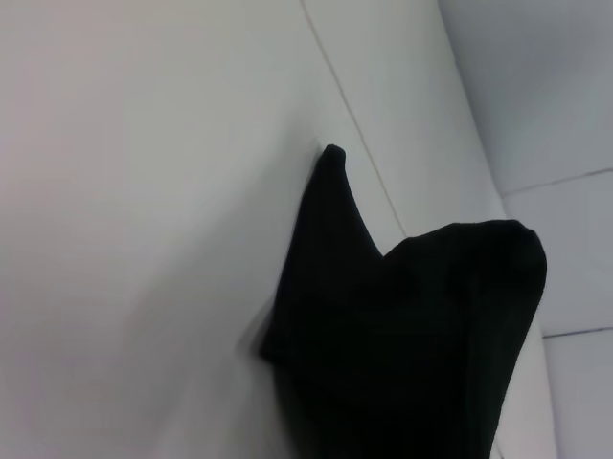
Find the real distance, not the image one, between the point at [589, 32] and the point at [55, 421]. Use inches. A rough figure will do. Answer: About 37 inches apart.
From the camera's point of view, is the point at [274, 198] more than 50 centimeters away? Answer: no
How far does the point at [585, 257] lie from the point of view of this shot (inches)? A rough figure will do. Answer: Depth: 43 inches.
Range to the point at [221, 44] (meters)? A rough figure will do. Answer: Looks like 0.25 meters.
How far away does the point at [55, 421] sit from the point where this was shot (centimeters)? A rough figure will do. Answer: Somewhere near 14 centimeters.
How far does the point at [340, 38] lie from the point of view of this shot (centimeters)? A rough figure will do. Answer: Somewhere near 41 centimeters.
